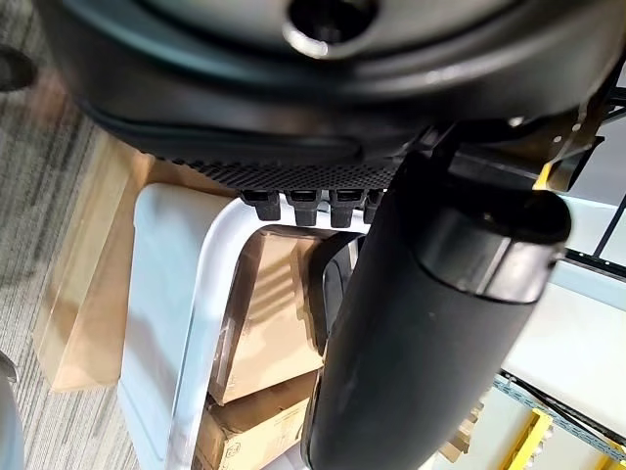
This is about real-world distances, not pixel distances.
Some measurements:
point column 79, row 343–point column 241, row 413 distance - 27.4 cm
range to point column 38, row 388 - 58.6 cm
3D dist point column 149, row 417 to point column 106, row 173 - 37.7 cm
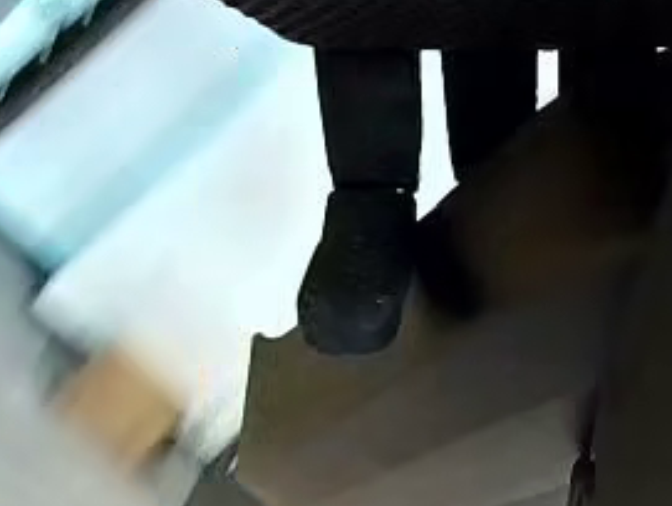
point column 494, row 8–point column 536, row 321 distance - 4.0 cm
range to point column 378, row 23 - 7.4 cm
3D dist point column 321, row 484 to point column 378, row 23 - 9.2 cm
